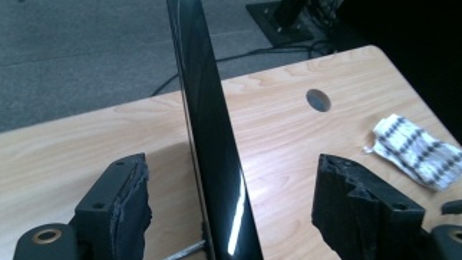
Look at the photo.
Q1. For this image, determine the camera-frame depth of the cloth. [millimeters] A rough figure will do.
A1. I'd estimate 507 mm.

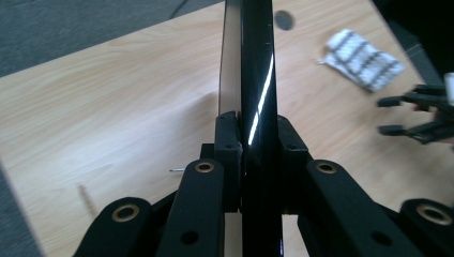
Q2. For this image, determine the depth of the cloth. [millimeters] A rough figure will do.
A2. I'd estimate 477 mm.

